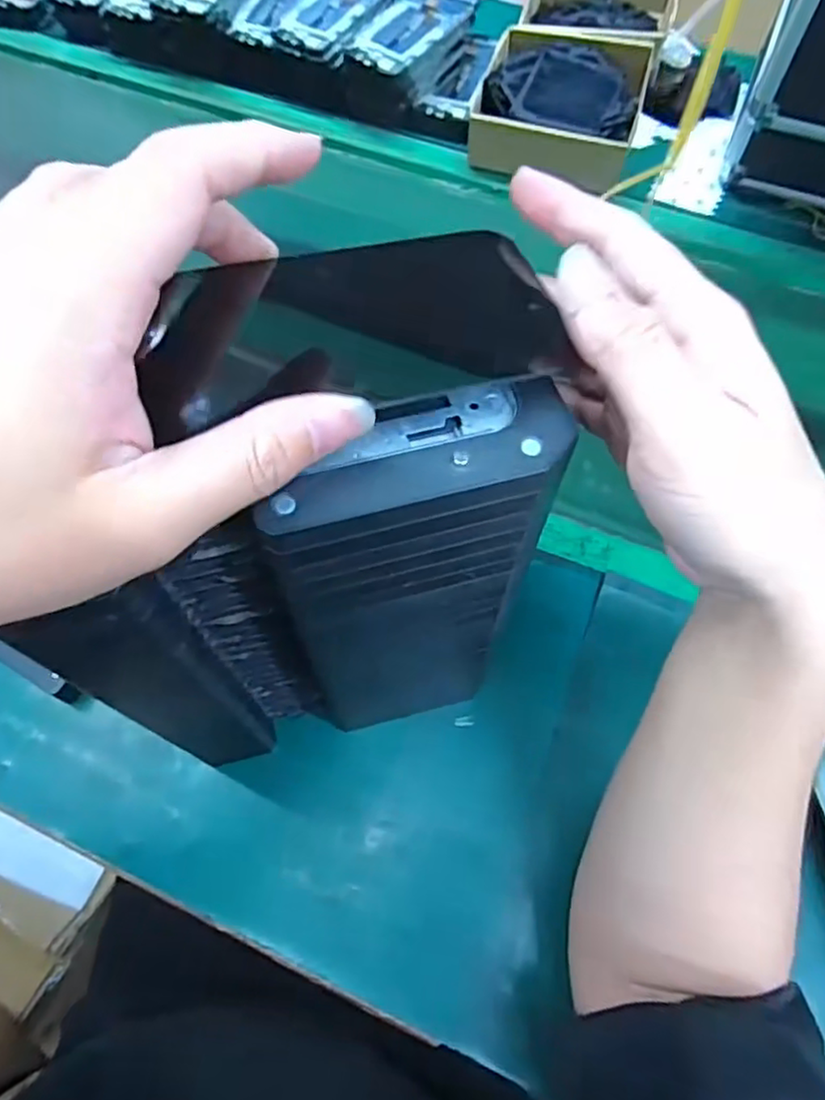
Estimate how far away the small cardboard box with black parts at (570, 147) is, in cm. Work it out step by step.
Edges: (475, 93), (635, 126)
Actual span ≈ 18.0 cm
Span in pixels = √((635 − 475)² + (126 − 93)²) = 163 px
Focal length ≈ 650 px
Depth = focal length × actual span / span in pixels = 650 × 18.0 / 163 = 71.8 cm
